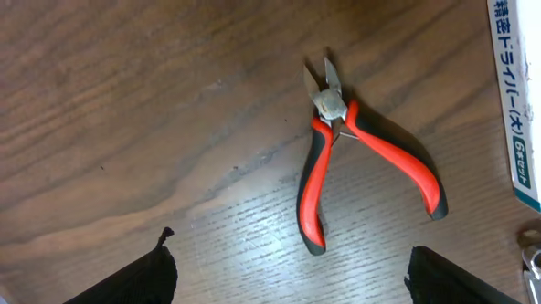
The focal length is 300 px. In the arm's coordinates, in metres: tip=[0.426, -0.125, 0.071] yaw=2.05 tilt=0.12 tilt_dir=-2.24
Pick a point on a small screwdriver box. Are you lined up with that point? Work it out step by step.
Small screwdriver box: at (536, 26)
Spot straight below the gripper: (297, 184)
Offset right in the image ≈ 0.096 m
Offset up in the image ≈ 0.078 m
Image right, in the arm's axes = (cos(yaw), sin(yaw)) = (cos(2.05), sin(2.05)) = (-0.461, 0.887)
Image up, in the arm's axes = (-sin(yaw), cos(yaw)) = (-0.887, -0.461)
Move = offset right · image right + offset up · image up = 0.096 · (-0.461, 0.887) + 0.078 · (-0.887, -0.461) = (-0.113, 0.049) m
Target = tip + move = (0.426, -0.125) + (-0.113, 0.049) = (0.313, -0.076) m
Distance to move = √((-0.113)² + 0.049²) = 0.123 m
Lined up (within 0.02 m)? 0.123 ≥ 0.02, so no
